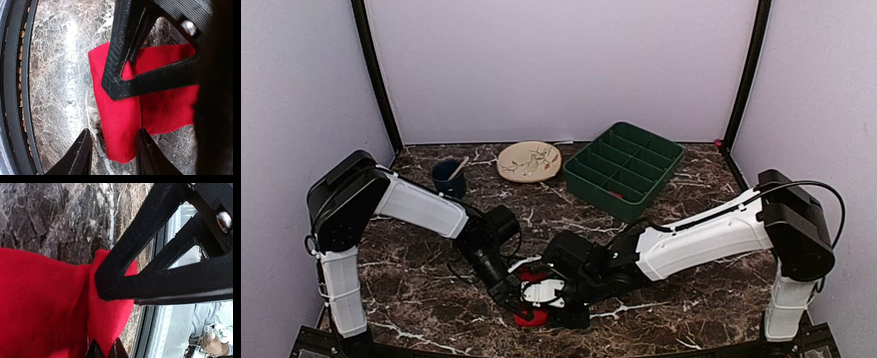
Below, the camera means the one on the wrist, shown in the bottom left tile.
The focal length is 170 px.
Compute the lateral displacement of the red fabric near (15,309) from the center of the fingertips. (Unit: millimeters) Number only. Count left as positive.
38
